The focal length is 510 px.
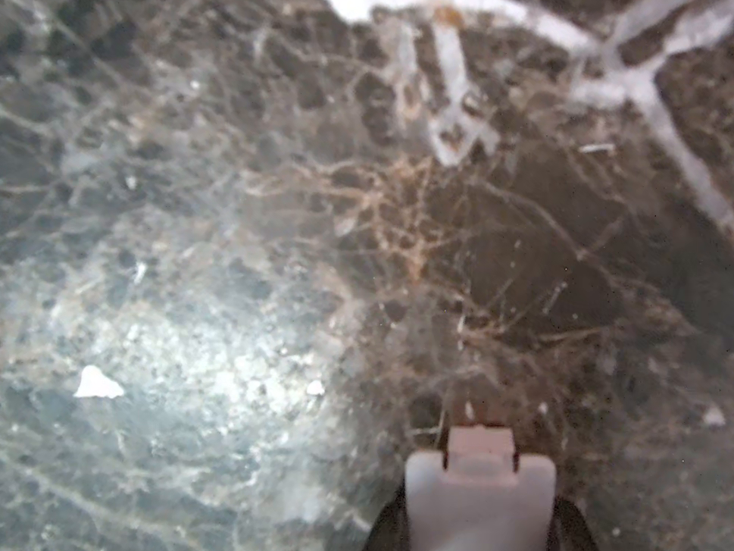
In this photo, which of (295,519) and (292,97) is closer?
(292,97)

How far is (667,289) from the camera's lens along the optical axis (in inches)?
3.18

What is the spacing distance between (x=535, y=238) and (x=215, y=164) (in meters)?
0.05

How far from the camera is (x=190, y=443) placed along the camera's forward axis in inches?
4.10

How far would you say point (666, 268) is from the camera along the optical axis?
0.08 m

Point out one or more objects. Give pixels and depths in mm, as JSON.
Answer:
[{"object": "small white battery cover", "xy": [480, 540], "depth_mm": 91}]

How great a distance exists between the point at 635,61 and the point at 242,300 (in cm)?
7.5

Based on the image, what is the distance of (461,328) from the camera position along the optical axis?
3.51 inches

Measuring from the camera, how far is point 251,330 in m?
0.10

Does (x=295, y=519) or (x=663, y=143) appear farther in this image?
(x=295, y=519)

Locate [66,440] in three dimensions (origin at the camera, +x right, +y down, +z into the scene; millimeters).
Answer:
(-53, 27, 108)

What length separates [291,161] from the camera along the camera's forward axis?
87mm

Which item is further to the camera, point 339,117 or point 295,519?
point 295,519

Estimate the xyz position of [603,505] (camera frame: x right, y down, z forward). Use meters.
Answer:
(0.045, 0.041, 0.093)

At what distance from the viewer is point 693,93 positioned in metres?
0.07

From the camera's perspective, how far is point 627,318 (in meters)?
0.08

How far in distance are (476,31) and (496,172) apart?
2.1 cm

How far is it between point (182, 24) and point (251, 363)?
0.05 meters
